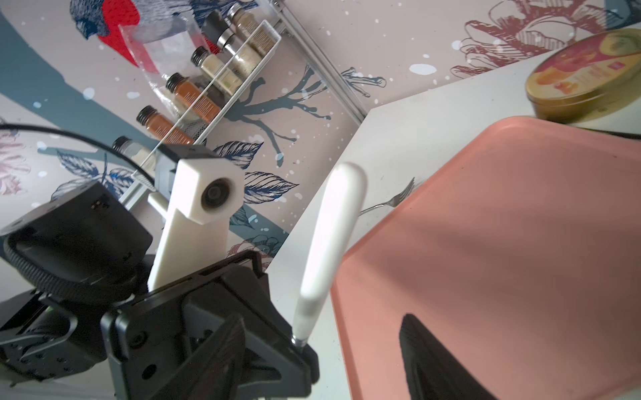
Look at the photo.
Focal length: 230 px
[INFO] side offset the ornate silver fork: 14.4 cm right
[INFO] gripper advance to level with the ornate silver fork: 31.0 cm
